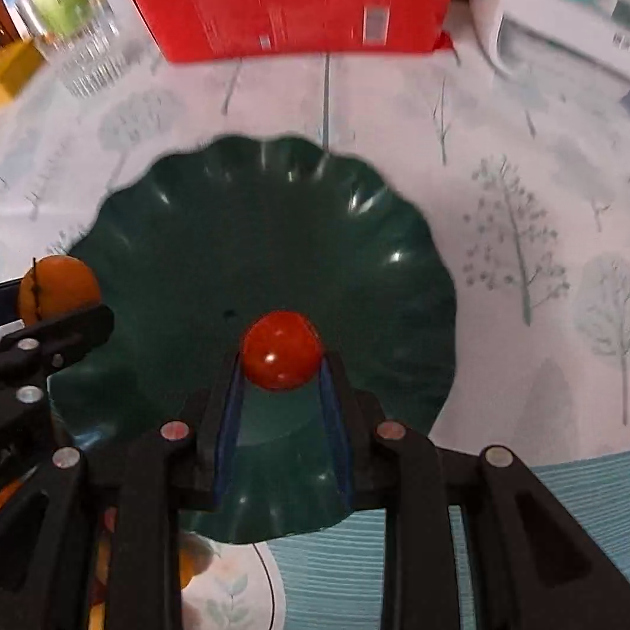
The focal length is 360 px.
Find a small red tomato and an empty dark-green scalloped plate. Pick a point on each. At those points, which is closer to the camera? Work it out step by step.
Small red tomato: at (280, 349), depth ~ 11.0 cm
Empty dark-green scalloped plate: at (356, 238), depth ~ 21.0 cm
Comparison: 11.0 < 21.0
Closer: small red tomato
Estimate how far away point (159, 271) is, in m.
0.224
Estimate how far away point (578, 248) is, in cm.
20.0
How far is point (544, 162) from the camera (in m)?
0.230
